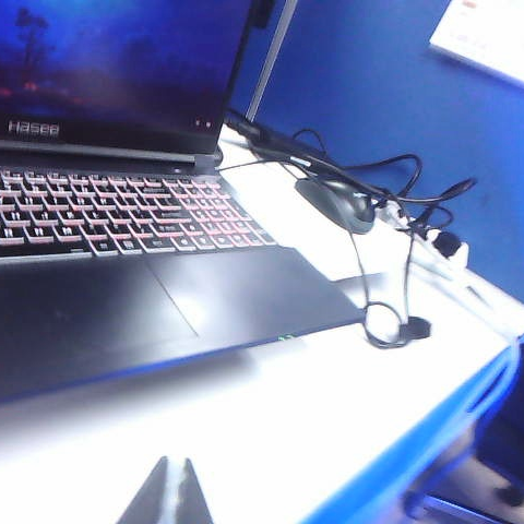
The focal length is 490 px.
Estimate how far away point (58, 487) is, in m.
0.246
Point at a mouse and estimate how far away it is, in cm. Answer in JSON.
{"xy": [336, 199], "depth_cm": 54.4}
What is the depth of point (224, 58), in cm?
45.4
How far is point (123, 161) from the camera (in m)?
0.453
